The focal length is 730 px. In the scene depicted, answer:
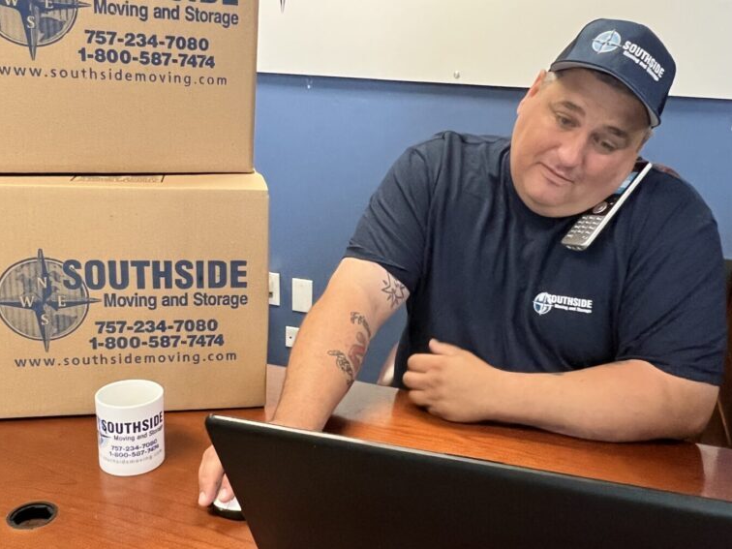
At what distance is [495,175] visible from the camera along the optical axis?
145 cm

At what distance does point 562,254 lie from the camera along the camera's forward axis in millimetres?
1367

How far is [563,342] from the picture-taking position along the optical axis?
1.37m

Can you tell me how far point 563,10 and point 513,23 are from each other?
135mm

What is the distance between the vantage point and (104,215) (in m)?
1.04

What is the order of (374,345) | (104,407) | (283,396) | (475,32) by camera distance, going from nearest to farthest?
1. (104,407)
2. (283,396)
3. (475,32)
4. (374,345)

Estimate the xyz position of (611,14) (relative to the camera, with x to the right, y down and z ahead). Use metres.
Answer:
(0.65, -0.69, 1.92)

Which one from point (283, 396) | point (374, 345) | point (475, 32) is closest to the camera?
point (283, 396)

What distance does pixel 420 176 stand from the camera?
145 cm

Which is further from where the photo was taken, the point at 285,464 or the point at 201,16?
the point at 201,16

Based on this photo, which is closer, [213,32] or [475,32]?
[213,32]

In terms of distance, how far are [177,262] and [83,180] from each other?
18cm

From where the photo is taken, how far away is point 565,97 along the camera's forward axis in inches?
51.6

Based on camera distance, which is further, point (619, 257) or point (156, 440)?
point (619, 257)

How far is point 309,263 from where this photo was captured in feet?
7.98

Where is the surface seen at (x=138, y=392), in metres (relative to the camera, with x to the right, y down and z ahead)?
(-0.32, 0.17, 1.02)

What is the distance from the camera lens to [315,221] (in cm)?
239

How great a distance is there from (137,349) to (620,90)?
921 mm

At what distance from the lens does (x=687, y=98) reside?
1945 mm

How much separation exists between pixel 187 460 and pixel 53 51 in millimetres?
598

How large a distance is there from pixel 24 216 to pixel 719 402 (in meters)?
1.84

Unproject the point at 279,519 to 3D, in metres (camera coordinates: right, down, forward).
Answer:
(-0.07, 0.21, 0.61)

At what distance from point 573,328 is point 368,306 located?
40 centimetres
